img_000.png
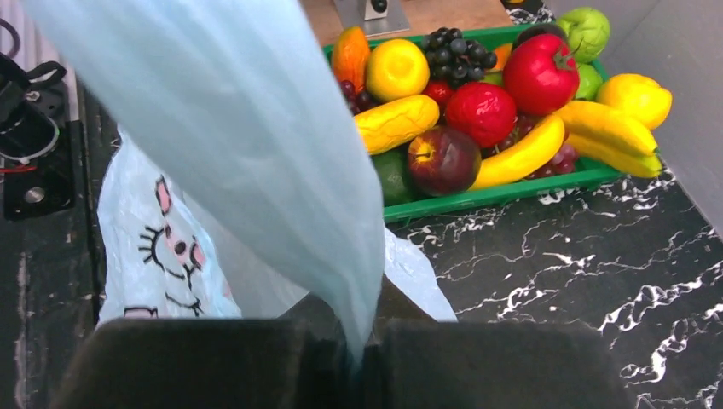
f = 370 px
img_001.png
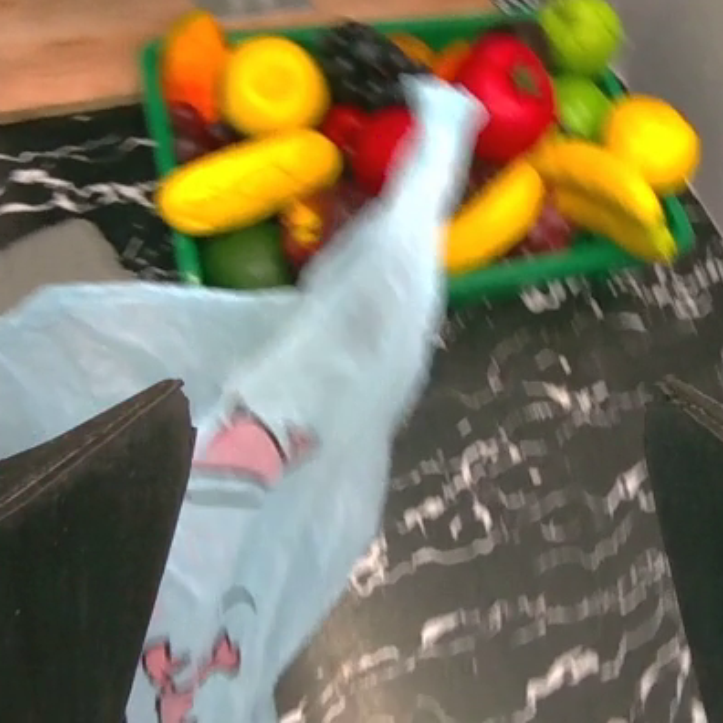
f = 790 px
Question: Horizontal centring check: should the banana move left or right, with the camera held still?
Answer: left

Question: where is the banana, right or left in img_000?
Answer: right

